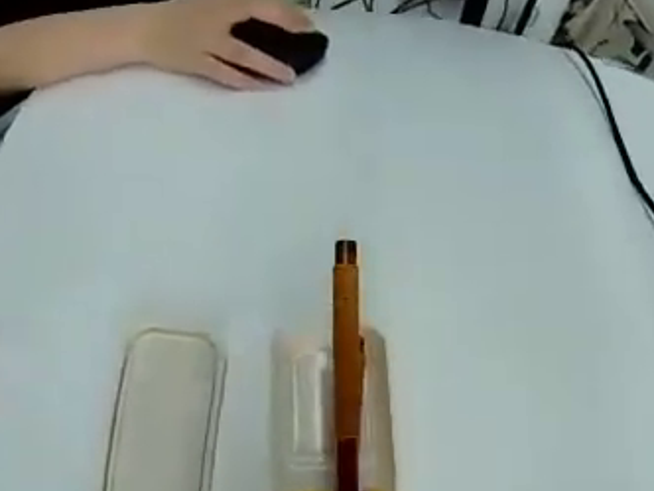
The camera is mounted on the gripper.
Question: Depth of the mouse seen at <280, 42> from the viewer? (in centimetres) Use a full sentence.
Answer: From where the picture was taken, the mouse seen at <280, 42> is about 29.8 centimetres away.

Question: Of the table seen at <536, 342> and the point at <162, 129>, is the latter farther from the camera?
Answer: yes

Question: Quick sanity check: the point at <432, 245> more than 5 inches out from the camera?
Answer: yes

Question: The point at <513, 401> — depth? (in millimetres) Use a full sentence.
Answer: The point at <513, 401> has a depth from the camera of 189 millimetres.

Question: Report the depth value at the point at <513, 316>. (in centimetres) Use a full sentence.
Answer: The point at <513, 316> lies at roughly 21.5 centimetres from the camera.

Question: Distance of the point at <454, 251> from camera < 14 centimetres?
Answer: no

